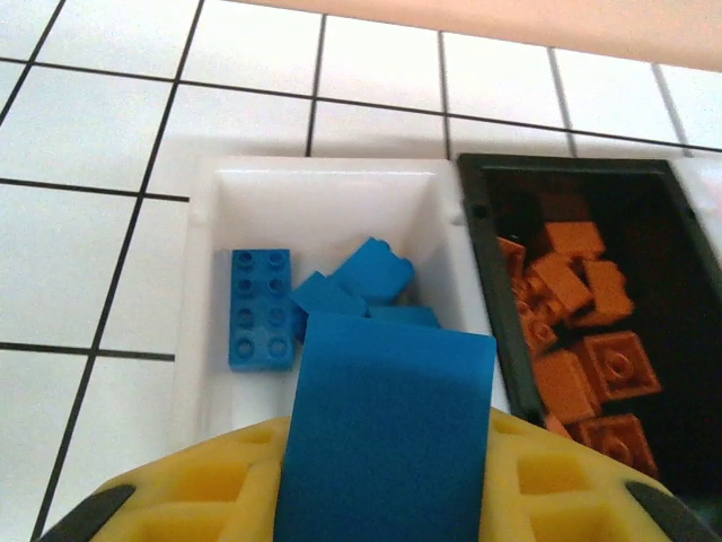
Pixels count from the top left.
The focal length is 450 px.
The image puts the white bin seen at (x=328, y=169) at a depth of 8.1 inches.
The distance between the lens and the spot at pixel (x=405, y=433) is 2.6 inches.
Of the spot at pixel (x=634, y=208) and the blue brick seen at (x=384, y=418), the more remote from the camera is the spot at pixel (x=634, y=208).
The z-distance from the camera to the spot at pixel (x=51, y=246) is 10.0 inches.
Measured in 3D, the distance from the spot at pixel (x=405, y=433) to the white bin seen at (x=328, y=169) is 6.2 inches.
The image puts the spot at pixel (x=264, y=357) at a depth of 8.6 inches.
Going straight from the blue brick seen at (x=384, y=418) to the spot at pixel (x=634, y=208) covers 9.3 inches.
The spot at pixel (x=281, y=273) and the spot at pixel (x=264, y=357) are 1.8 inches apart.
